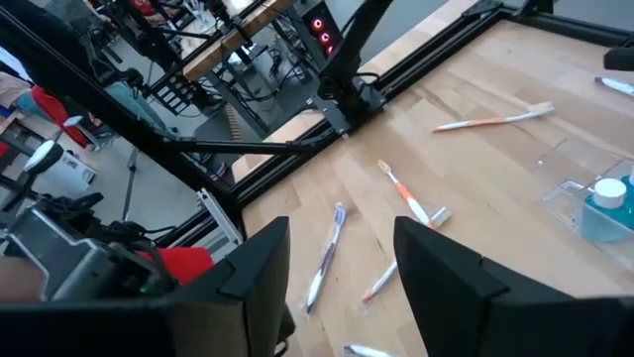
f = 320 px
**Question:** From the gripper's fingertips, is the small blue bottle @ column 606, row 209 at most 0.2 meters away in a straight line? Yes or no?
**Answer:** No.

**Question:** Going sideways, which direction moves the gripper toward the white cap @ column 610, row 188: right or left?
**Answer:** Right.

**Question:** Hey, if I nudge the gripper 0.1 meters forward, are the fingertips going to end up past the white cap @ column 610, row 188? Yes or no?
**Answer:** No.

